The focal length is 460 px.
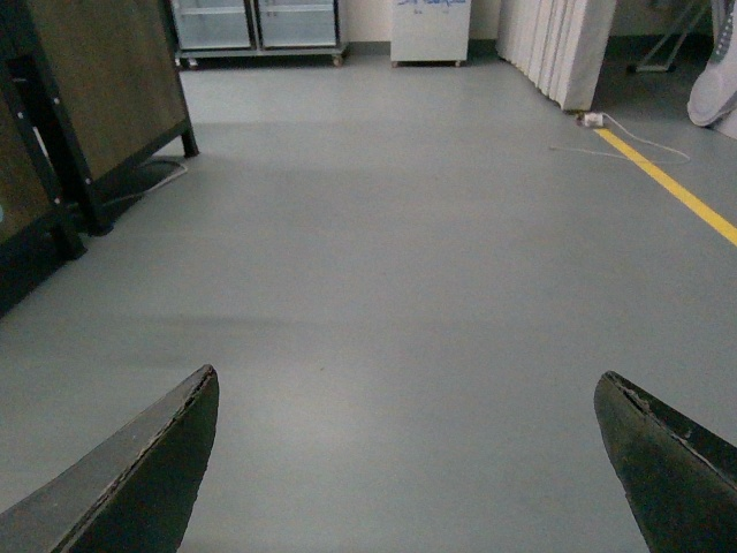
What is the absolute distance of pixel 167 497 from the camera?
0.258 ft

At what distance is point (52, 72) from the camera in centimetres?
110.5

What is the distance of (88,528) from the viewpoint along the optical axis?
0.198 feet

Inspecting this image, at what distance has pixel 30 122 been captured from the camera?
1056mm

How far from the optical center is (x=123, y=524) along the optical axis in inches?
2.66

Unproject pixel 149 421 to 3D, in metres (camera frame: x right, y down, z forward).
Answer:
(-0.038, 0.024, 0.078)

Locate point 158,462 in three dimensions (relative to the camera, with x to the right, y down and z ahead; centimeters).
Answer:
(-3.5, 3.0, 7.5)

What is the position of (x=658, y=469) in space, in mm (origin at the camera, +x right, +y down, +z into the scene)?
(51, 33, 80)

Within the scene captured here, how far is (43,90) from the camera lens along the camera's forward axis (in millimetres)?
1082

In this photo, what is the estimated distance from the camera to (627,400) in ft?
0.29

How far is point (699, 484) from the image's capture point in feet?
0.23

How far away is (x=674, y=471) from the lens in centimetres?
7.6

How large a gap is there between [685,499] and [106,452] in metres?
0.09
